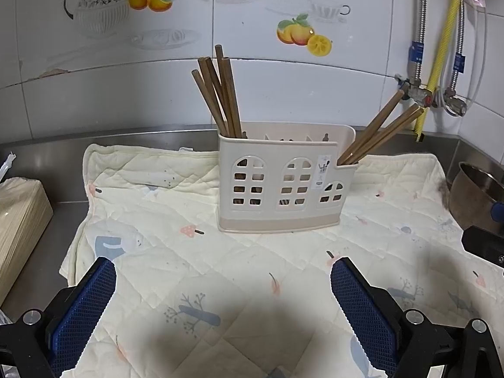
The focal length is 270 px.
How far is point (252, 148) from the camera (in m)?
0.308
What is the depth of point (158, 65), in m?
0.371
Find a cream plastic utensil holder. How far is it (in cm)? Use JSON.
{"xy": [282, 179], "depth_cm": 33.2}
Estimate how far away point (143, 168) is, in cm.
39.8
